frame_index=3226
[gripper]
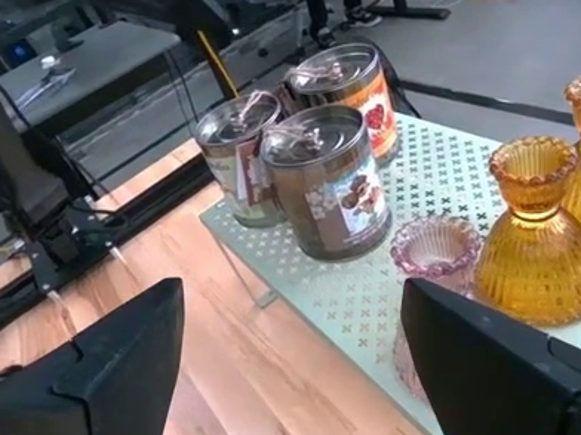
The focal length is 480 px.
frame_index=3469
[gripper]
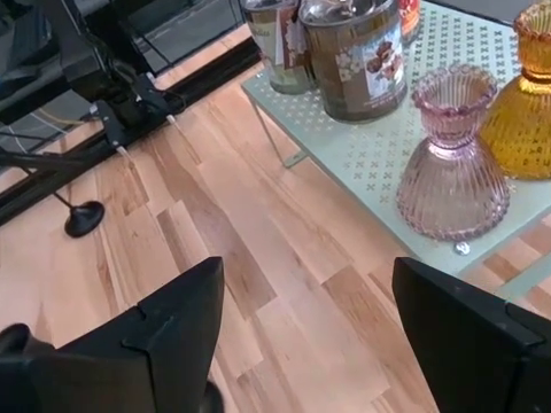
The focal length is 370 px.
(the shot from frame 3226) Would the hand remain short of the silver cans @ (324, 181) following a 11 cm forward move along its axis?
yes
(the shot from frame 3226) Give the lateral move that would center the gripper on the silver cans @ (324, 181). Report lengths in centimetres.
Estimate: 3.3 cm to the right.
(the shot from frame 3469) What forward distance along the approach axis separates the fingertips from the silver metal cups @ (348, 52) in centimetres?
That'd be 20.0 cm.
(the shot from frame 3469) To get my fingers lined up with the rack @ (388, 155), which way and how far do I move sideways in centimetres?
That's 7.3 cm to the right.
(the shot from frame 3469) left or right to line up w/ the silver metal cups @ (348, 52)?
From what I can see, right.
